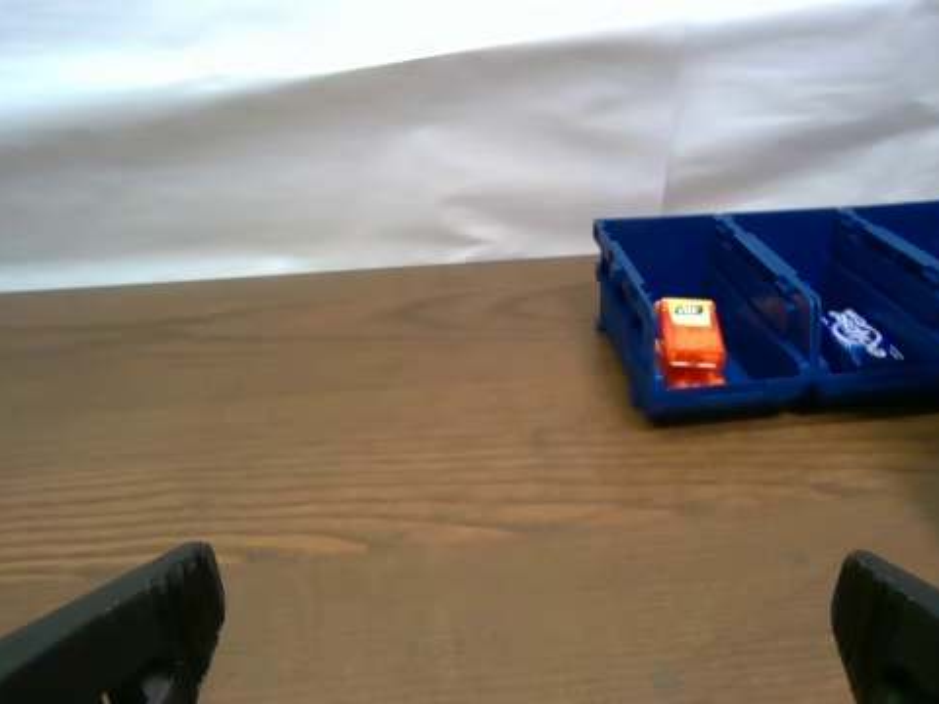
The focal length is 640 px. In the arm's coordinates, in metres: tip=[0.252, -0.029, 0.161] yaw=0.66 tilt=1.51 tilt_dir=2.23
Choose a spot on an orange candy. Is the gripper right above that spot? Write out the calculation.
Orange candy: at (691, 352)
Going straight down, the gripper lands: below the image
Error right in the image ≈ 0.092 m
Error up in the image ≈ 0.288 m
Image right, in the arm's axes = (cos(yaw), sin(yaw)) = (cos(0.66), sin(0.66)) = (0.790, 0.613)
Image up, in the arm's axes = (-sin(yaw), cos(yaw)) = (-0.613, 0.790)
Move = error right * image right + error up * image up = 0.092 * (0.790, 0.613) + 0.288 * (-0.613, 0.790) = (-0.104, 0.284) m
Goal = tip + move = (0.252, -0.029) + (-0.104, 0.284) = (0.148, 0.255) m
Length of the move = sqrt((-0.104)^2 + 0.284^2) = 0.302 m
Lined up (within 0.02 m)? 0.302 >= 0.02, so no
